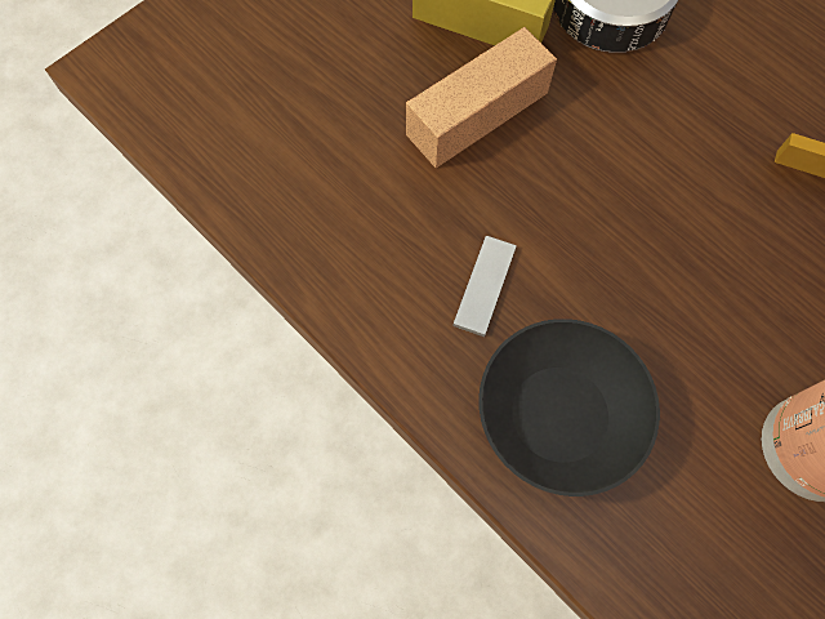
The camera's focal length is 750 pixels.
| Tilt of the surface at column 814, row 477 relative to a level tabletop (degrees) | 90 |
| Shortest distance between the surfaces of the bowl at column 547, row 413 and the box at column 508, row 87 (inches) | 5.2 |
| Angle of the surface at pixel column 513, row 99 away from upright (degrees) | 0 |
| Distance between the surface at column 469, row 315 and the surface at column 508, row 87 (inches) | 5.9 |
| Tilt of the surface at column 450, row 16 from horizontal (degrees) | 90 |
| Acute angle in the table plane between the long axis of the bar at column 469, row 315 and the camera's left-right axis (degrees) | 70 |
